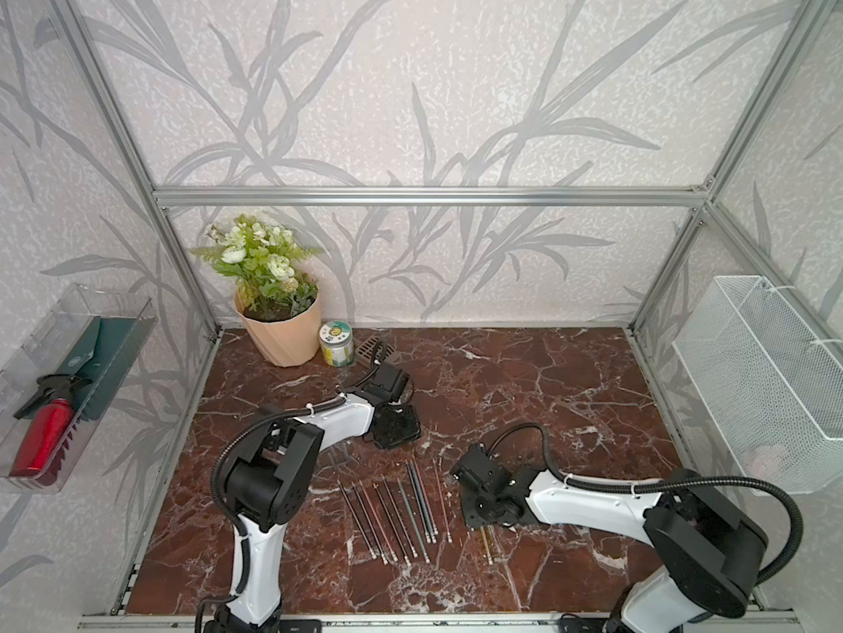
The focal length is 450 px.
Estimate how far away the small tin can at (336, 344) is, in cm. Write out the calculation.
Edges: (336, 321), (336, 368)
Real size ~ 12.1 cm
Apparent size = 368 - 321 = 47 px
Distance = focal length * real size / apparent size = 450 * 12.1 / 47 = 115.9 cm
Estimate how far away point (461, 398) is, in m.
1.08
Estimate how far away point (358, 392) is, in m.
0.77
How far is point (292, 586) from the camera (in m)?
0.82
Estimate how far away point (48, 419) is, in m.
0.61
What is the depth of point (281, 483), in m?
0.54
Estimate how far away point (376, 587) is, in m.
0.81
